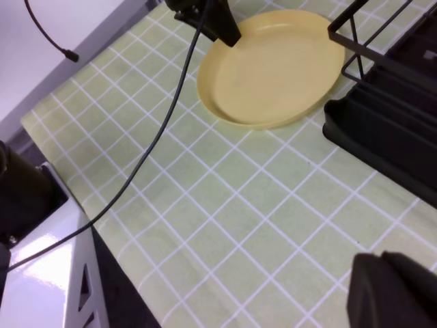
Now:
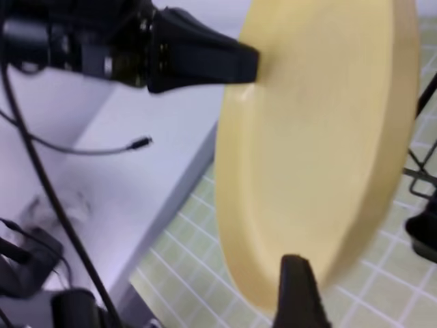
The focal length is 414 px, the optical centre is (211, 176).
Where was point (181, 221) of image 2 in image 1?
[90, 68]
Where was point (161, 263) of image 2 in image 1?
[61, 109]
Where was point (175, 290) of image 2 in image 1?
[75, 138]
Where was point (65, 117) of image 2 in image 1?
out of view
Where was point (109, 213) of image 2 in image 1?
[3, 46]
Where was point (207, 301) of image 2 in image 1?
[109, 154]
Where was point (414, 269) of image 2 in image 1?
[318, 147]
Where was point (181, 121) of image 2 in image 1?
out of view
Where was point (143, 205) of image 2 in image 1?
[45, 43]
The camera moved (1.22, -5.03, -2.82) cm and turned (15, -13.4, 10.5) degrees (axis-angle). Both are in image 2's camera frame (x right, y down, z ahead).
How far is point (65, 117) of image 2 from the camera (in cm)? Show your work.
Match in image 1: out of view, so can't triangulate
Depth by eye ≈ 123.1 cm
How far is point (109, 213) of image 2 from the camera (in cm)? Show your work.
Match in image 1: (3, 46)
Lens distortion: small
Without the rotation = (3, 46) rotated by (-15, 13.4, -10.5) degrees = (110, 191)
Parallax in y = 191 - 213 = -22 px
Pixels from centre = 191 - 176 = 15 px
Depth = (focal length * move down - pixels from centre * move ahead) / parallax = (414 * (-5.03) - 15 * (-2.82)) / (-22) = (-2082.42 - (-42.3)) / (-22) = -2040.12 / (-22) = 92.7 cm
